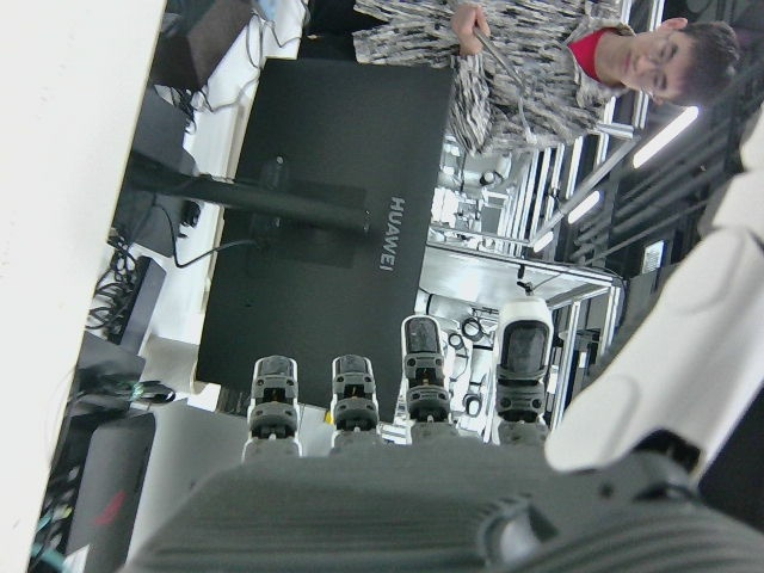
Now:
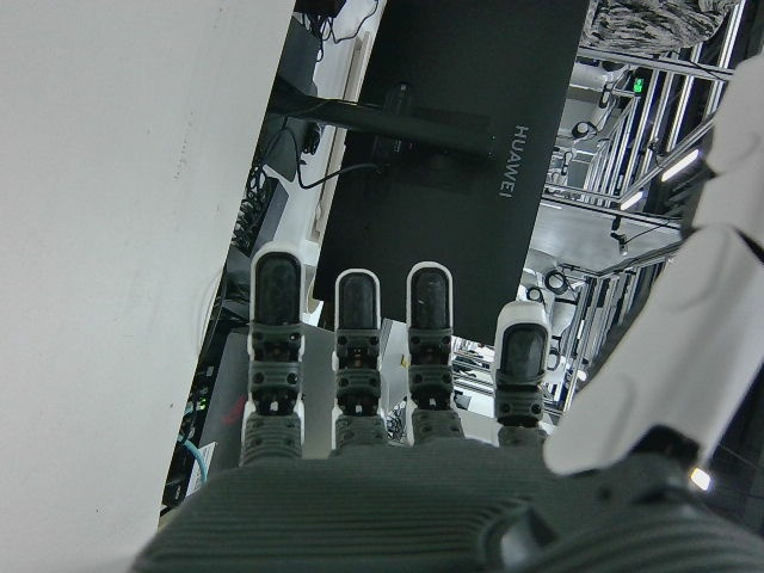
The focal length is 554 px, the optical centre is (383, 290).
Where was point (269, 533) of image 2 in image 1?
on the gripper
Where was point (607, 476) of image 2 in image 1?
on the gripper
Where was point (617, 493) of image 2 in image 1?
on the gripper
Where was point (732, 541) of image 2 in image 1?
on the gripper
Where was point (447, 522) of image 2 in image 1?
on the gripper
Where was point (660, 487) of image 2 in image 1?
on the gripper
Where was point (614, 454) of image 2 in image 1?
on the gripper
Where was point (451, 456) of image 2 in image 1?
on the gripper
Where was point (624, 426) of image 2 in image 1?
on the gripper
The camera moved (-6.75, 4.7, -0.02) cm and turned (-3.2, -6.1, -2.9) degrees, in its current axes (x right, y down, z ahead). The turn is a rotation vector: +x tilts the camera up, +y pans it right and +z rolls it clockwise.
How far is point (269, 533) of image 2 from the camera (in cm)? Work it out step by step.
Match in image 1: it moves with the camera, so can't triangulate
Depth by eye ≈ 7.6 cm
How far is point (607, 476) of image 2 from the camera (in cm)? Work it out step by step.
Match in image 1: it moves with the camera, so can't triangulate
Depth by eye ≈ 7.1 cm
